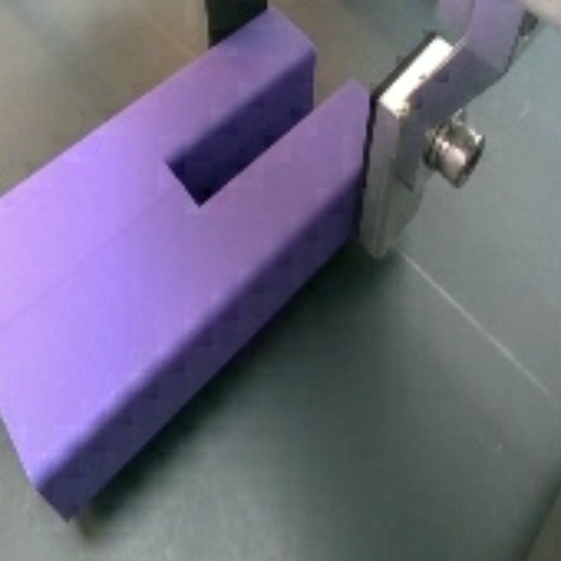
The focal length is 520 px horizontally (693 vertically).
Taking the spot at (463, 513) as the reference, how far behind it is the spot at (285, 21) in depth? Roughly is fine.

Approximately 4 cm

Taking the spot at (103, 513) as the reference, how far behind it is the spot at (57, 143) in depth? Roughly is fine.

Approximately 5 cm

I'd like the distance from the camera to the spot at (282, 523). Roughly is fine.

Approximately 11 cm

Can you measure the spot at (285, 21) to the spot at (110, 222)? Roughly is fine.

Approximately 7 cm

Find the depth of the spot at (110, 222). Roughly is fine.

Approximately 12 cm

how far away is the spot at (437, 414) from the camera in this shot
Roughly is fine.

Approximately 13 cm

